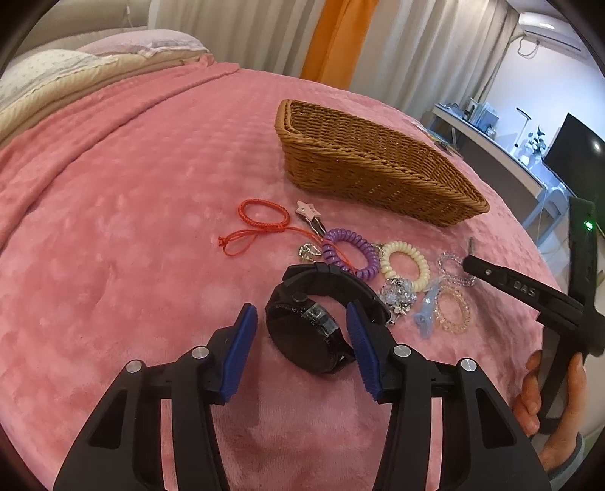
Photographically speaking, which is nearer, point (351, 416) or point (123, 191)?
point (351, 416)

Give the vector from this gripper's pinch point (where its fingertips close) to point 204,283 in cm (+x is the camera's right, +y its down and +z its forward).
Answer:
(-6.2, -1.4, 0.8)

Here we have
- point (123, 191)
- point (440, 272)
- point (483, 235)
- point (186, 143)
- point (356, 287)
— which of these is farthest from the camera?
point (483, 235)

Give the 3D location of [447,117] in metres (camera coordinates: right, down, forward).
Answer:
(1.259, -1.156, 1.485)

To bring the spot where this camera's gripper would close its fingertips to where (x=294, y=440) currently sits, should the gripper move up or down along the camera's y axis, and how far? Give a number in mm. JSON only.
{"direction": "down", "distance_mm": 62}

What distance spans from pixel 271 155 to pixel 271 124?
5.16 inches

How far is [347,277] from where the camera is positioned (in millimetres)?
140

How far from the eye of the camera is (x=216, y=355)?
75mm

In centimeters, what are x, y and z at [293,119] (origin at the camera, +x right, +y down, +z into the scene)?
(-1.3, -19.3, 30.4)

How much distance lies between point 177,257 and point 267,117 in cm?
35.2

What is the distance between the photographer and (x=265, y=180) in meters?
0.234

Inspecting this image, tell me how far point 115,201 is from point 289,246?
168 mm

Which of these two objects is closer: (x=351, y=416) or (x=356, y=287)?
(x=351, y=416)

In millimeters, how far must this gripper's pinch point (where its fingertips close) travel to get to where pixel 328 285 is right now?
25

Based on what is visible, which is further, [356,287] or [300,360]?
[356,287]

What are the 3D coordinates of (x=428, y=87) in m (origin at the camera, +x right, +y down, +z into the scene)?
(1.166, -1.503, 1.514)

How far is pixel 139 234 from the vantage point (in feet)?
0.480

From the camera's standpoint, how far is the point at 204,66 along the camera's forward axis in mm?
798

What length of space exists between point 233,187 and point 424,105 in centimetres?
229.2

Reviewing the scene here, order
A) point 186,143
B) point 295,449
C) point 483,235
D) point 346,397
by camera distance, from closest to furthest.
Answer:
point 295,449 < point 346,397 < point 186,143 < point 483,235

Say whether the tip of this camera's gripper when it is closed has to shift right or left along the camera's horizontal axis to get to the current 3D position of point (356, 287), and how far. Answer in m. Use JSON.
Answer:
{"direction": "right", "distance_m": 0.033}

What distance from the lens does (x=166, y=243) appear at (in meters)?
0.149

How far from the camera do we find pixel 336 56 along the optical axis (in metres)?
1.367

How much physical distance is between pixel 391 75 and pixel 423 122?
57.6 centimetres

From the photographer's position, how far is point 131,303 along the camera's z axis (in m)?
0.112

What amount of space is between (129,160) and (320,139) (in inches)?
10.61

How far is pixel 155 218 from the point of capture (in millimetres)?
161
